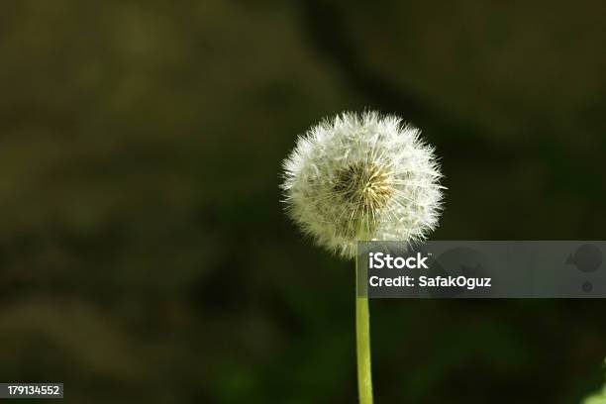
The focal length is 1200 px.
Depth of the dandelion seed located at (363, 181) from the viewer (centimeters)? It's roughly 33.6 centimeters from the lens.
Depth of point (352, 130) from the viewer (centimeters)? It's roughly 34.3 centimeters from the lens.
Depth of point (458, 257) from the viewer (centimeters)? It's roughly 39.4 centimeters from the lens.
